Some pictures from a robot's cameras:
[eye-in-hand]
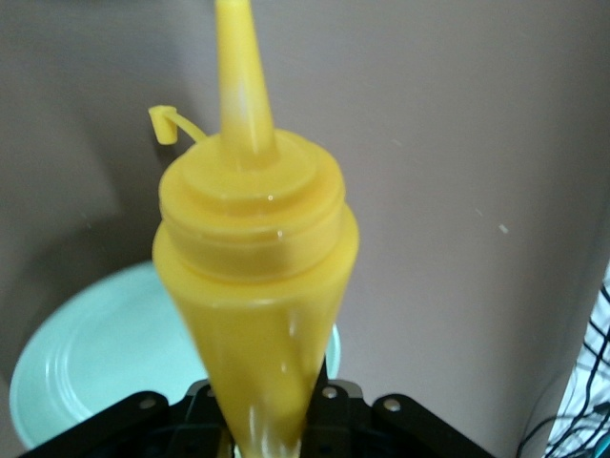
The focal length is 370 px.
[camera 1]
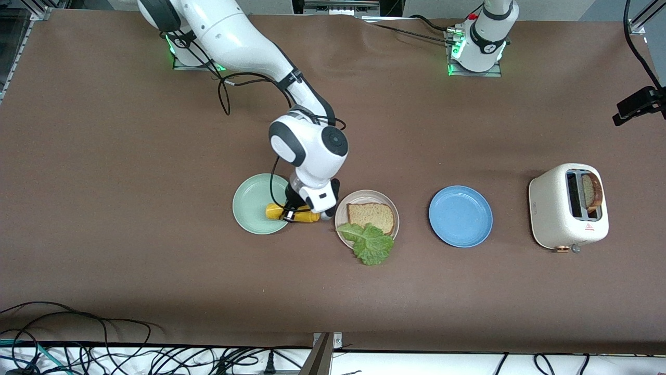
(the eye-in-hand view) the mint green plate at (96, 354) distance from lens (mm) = 225
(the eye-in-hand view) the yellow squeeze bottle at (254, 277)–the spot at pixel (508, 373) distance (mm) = 401
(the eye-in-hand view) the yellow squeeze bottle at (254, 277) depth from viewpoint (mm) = 147
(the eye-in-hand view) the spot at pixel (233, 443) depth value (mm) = 117
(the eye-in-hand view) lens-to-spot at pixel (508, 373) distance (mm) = 421
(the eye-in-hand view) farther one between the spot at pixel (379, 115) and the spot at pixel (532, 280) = spot at pixel (532, 280)
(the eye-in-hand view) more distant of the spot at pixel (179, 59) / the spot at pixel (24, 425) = spot at pixel (24, 425)
